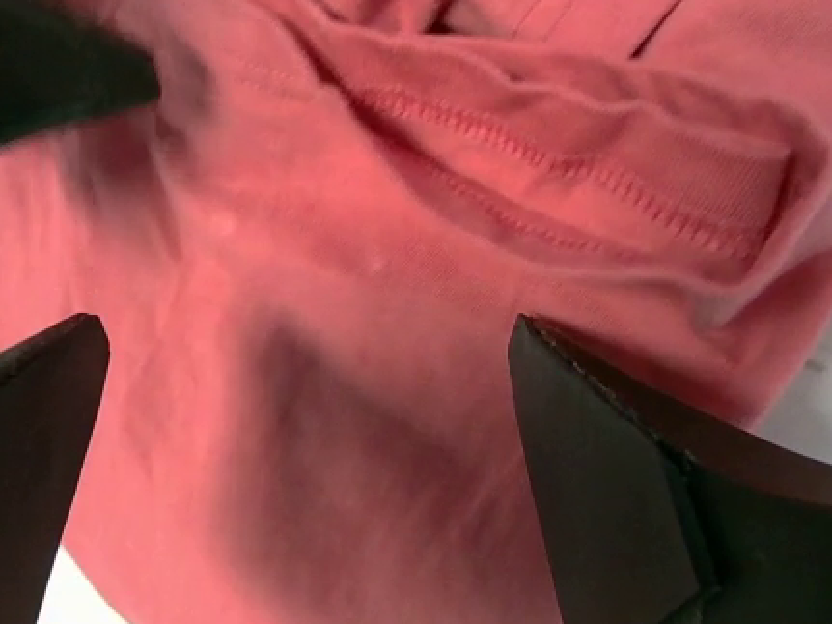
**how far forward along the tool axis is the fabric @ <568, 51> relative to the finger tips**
3.7 cm

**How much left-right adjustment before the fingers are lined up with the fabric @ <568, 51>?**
right by 4.9 cm

